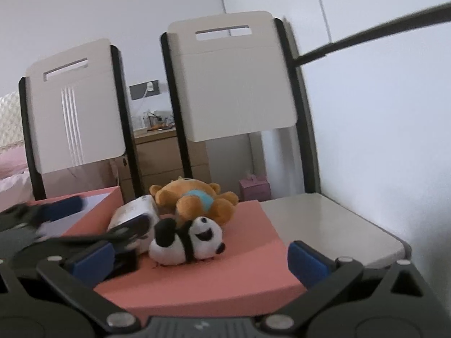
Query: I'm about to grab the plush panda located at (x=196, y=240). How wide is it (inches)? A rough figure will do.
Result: 2 inches
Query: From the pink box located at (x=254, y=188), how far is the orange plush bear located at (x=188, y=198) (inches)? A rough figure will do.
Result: 37 inches
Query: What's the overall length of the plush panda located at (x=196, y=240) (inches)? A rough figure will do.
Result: 4 inches
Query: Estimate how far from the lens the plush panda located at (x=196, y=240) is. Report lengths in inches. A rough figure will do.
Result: 15 inches
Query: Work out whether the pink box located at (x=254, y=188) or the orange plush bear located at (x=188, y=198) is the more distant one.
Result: The pink box
